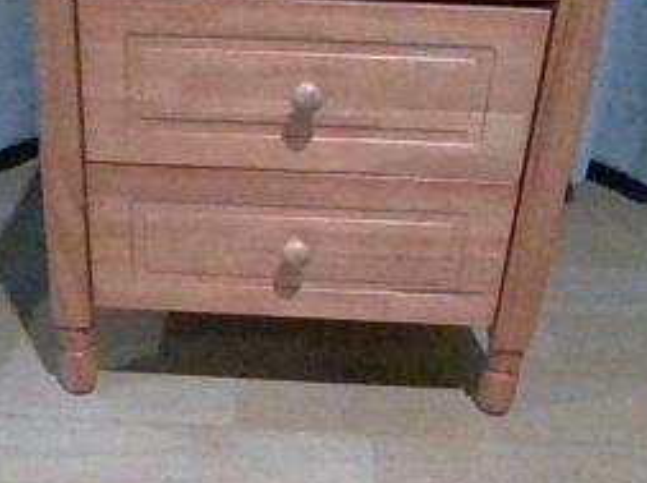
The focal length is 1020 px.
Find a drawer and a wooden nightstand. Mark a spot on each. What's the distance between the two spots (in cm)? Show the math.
Drawer: pixel (269, 83), depth ≈ 81.4 cm
Wooden nightstand: pixel (315, 44), depth ≈ 79.9 cm
Offset in the image plane ≈ 4.4 cm
Depth offset = 81.4 − 79.9 = 1.5 cm
Total distance = √(offset in the image plane² + depth offset²) = √(4.4² + 1.5²) = 4.6 cm
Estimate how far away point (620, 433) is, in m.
0.967
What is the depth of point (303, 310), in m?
0.900
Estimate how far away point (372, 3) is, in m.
0.775
